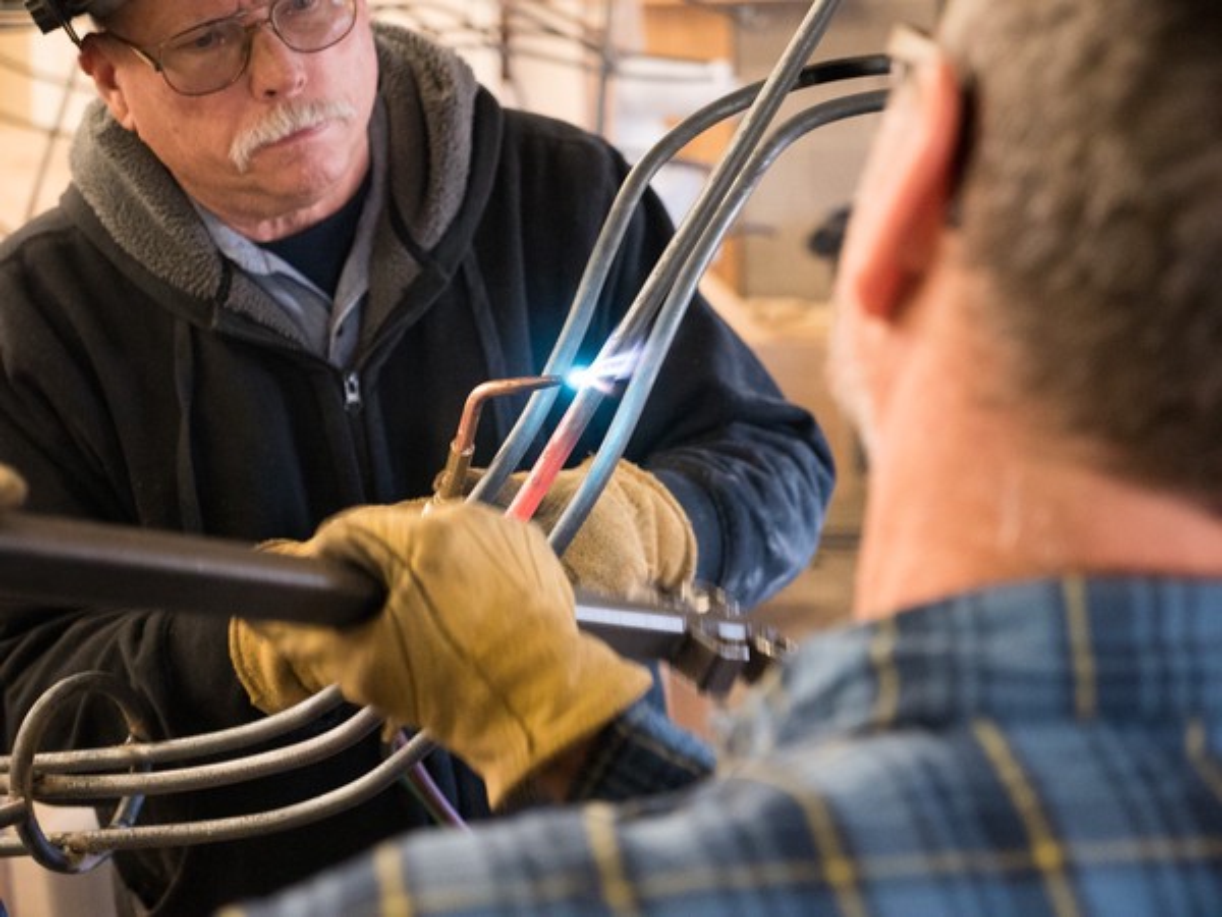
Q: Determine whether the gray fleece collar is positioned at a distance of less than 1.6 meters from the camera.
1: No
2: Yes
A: 1
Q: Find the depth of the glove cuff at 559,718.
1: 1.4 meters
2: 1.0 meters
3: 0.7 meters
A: 1
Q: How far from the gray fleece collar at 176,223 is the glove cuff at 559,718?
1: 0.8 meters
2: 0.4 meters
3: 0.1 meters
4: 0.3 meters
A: 1
